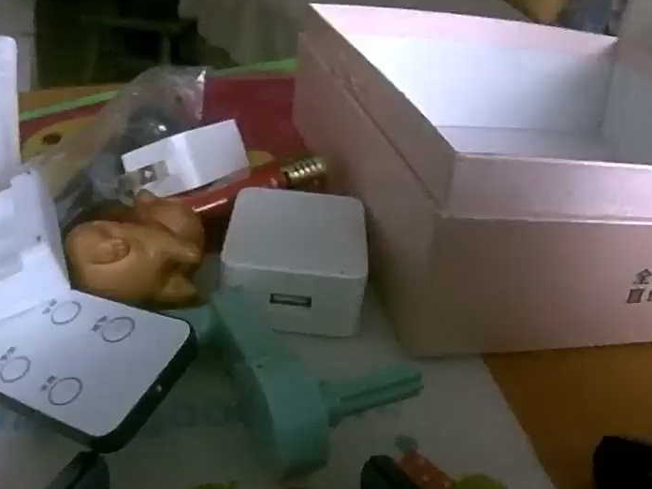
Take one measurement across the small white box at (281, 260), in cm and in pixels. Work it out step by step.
Actual span ~ 4.5 cm
Edge pixels: (222, 254), (367, 269)
Span in pixels = sqrt((367 - 222)**2 + (269 - 254)**2) = 146 px
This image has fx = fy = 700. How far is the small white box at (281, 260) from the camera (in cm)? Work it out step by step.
Depth = focal length * actual span / span in pixels = 700 * 4.5 / 146 = 21.6 cm
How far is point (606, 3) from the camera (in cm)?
106.6
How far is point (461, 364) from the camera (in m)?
0.212
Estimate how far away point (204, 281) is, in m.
0.237
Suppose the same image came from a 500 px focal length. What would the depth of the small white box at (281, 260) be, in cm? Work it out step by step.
Depth = focal length * actual span / span in pixels = 500 * 4.5 / 146 = 15.4 cm
